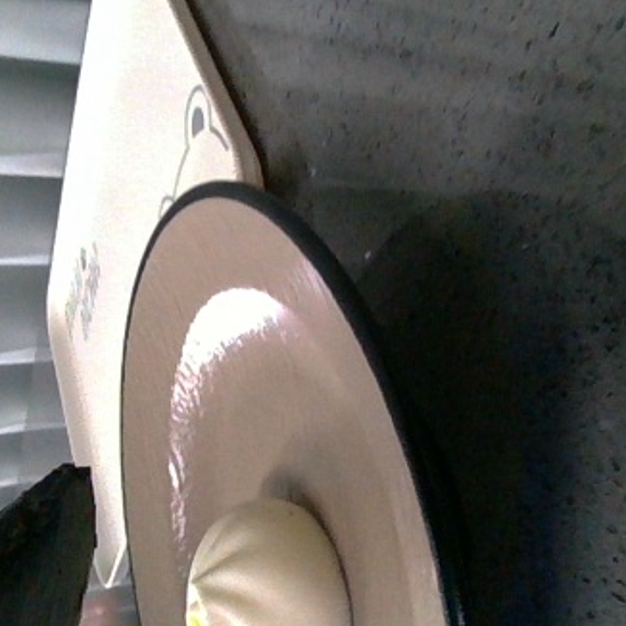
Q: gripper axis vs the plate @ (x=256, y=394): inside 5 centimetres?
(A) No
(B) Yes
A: A
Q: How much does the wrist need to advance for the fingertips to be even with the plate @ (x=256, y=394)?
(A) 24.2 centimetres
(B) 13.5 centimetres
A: B
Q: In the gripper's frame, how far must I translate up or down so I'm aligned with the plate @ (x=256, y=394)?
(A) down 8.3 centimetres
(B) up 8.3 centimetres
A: A
